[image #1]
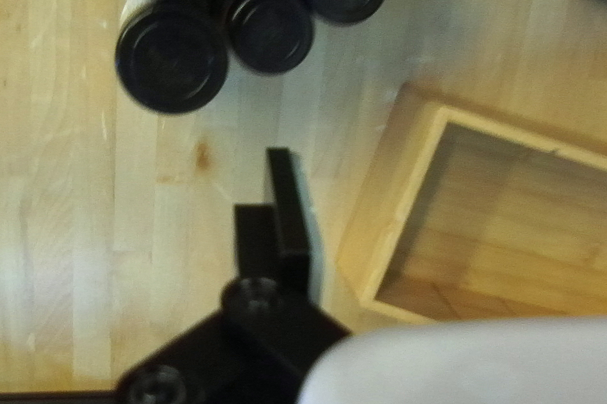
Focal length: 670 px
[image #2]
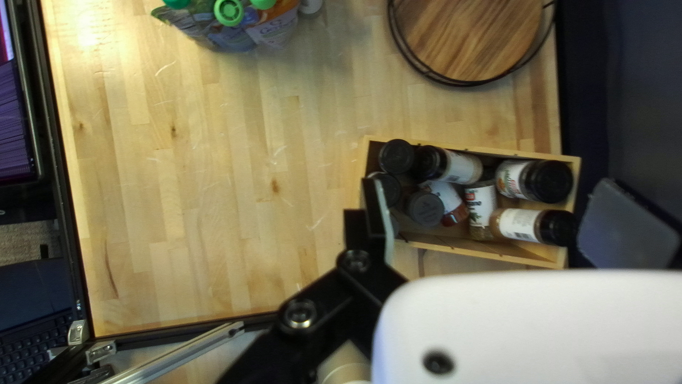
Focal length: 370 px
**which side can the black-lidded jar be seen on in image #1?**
left

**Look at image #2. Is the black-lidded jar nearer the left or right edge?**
right

